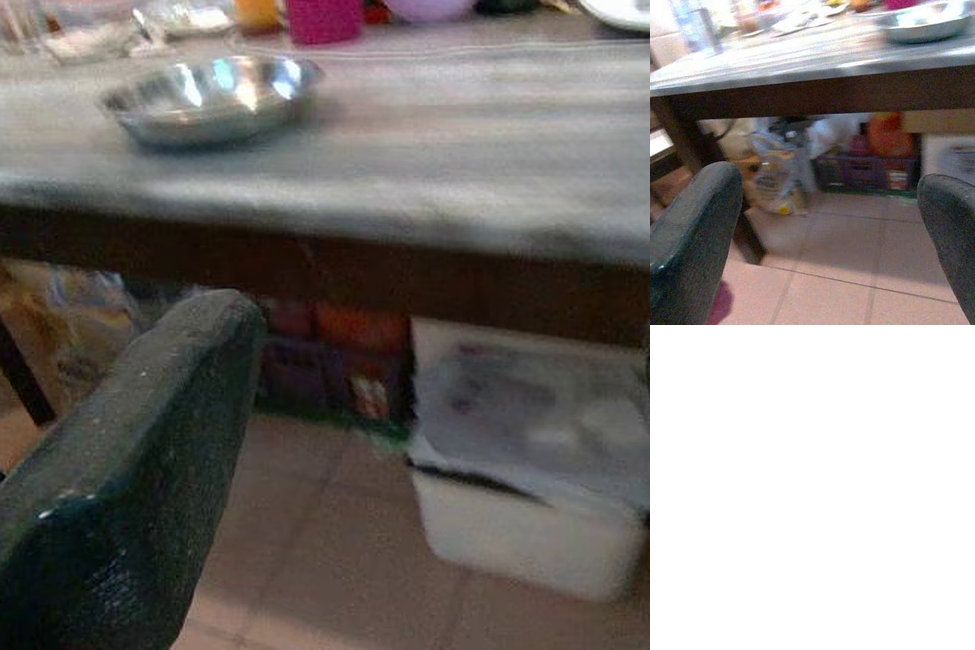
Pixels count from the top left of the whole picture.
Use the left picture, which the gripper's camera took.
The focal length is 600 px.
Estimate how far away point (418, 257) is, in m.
0.32
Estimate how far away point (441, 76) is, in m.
0.53
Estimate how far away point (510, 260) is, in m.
0.30
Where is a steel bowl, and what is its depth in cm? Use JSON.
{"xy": [209, 96], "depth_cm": 47.8}
